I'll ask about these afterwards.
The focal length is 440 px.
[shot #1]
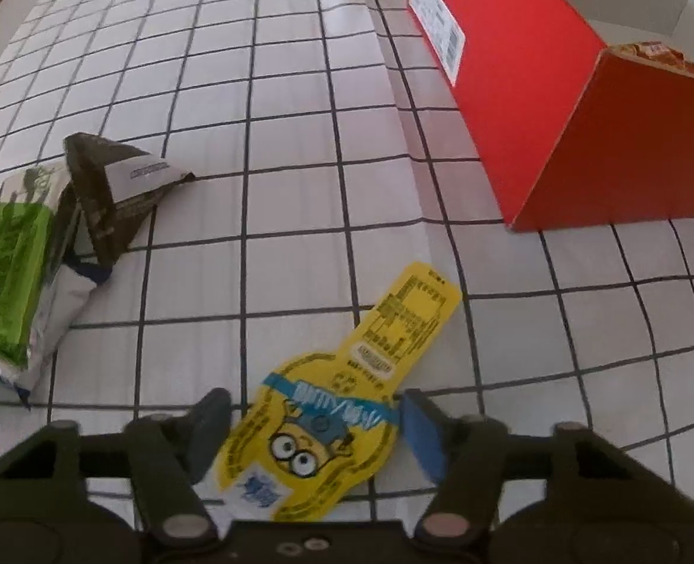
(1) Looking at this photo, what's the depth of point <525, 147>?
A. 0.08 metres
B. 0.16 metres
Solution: B. 0.16 metres
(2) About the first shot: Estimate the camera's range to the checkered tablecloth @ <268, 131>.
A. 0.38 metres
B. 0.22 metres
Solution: B. 0.22 metres
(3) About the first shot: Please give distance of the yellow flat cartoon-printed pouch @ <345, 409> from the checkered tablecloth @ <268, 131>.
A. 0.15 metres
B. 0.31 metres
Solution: A. 0.15 metres
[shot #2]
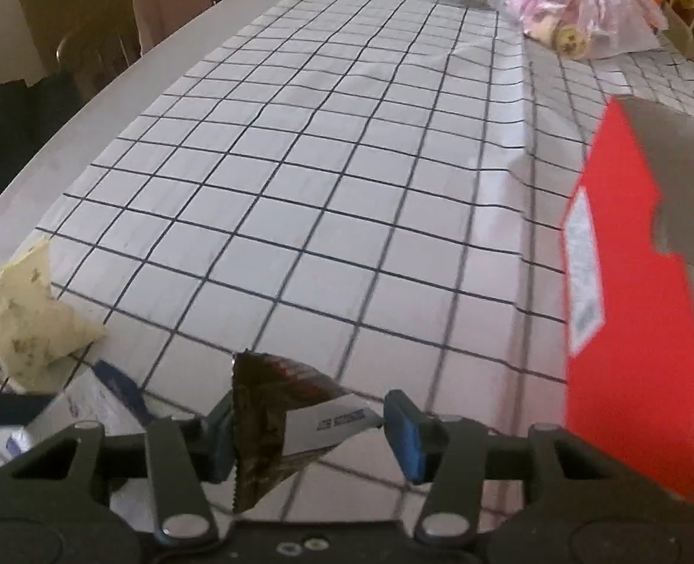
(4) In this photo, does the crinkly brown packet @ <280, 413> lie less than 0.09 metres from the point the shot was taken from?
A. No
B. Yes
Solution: A. No
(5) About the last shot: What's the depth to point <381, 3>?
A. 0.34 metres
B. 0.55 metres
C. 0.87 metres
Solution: B. 0.55 metres
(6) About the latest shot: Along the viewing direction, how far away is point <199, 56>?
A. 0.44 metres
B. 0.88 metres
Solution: A. 0.44 metres
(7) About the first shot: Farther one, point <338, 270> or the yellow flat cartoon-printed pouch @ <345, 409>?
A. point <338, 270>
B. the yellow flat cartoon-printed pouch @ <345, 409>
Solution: A. point <338, 270>
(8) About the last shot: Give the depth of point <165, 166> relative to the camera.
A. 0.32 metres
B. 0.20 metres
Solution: A. 0.32 metres
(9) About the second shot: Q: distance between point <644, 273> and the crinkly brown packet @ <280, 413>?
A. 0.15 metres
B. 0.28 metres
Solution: A. 0.15 metres
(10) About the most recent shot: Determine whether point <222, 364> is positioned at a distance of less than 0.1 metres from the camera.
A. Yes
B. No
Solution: B. No
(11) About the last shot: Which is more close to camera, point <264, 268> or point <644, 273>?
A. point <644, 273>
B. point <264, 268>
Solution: A. point <644, 273>
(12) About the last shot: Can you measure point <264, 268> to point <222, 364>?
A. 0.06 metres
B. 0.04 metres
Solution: A. 0.06 metres
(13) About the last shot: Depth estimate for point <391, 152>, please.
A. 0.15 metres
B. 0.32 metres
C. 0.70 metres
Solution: B. 0.32 metres
